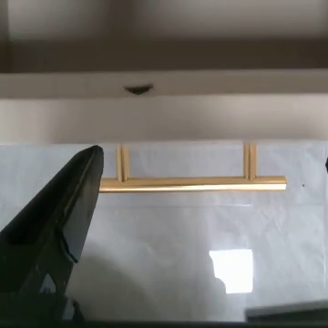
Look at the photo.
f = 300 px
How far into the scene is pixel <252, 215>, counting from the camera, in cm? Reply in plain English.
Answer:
Along the camera's viewing axis, pixel <252, 215> is 66.1 centimeters out.
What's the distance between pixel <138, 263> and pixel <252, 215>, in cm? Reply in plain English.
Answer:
The vector from pixel <138, 263> to pixel <252, 215> has a length of 28.1 centimeters.
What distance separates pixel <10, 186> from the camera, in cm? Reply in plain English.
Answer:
From the viewpoint of this photo, pixel <10, 186> is 75.2 centimeters away.
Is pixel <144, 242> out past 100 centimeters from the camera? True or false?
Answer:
false
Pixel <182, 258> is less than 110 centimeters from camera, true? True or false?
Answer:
true
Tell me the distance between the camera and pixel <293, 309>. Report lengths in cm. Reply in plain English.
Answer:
The camera's distance to pixel <293, 309> comes out to 64.6 centimeters.
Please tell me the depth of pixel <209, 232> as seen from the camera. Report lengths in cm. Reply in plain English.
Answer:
The depth at pixel <209, 232> is 66.1 centimeters.
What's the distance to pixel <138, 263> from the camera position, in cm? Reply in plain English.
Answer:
The z-distance from the camera to pixel <138, 263> is 68.1 centimeters.
